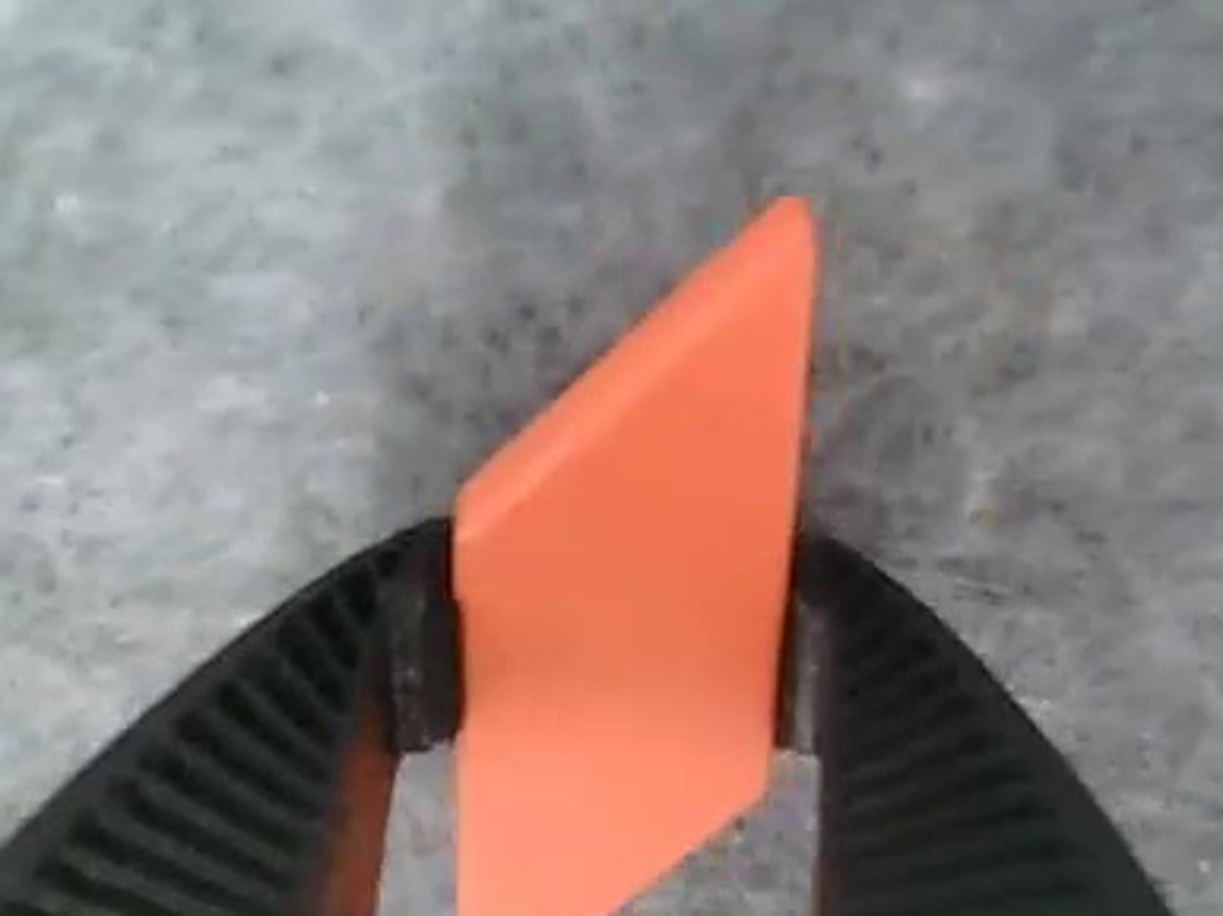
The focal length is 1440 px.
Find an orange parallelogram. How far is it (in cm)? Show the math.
Location: (628, 530)
Edges: (458, 591), (779, 622)
Span in the image = sqrt((779 - 458)^2 + (622 - 591)^2) = 322 px
Actual span ≈ 2.6 cm
Distance = focal length * actual span / span in the image = 1440 * 2.6 / 322 = 11.6 cm
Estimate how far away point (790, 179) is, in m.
0.111
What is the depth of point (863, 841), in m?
0.090
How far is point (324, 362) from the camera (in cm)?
11.7
